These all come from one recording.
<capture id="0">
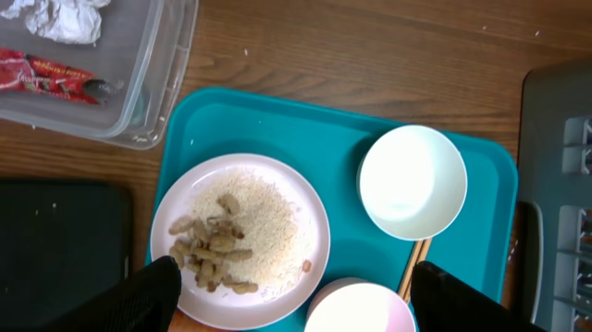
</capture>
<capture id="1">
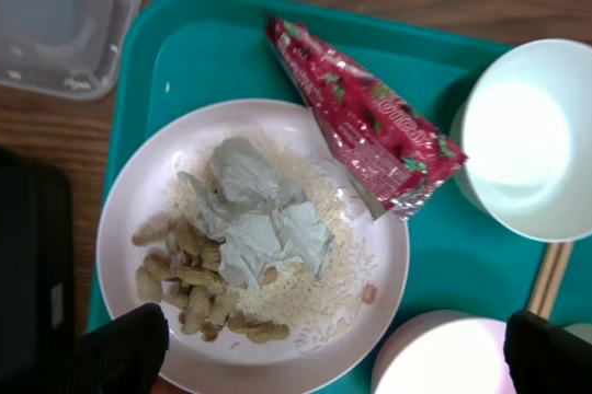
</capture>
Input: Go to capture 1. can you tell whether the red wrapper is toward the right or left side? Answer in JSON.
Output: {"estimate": "right"}
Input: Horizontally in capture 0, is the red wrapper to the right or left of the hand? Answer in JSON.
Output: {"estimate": "left"}
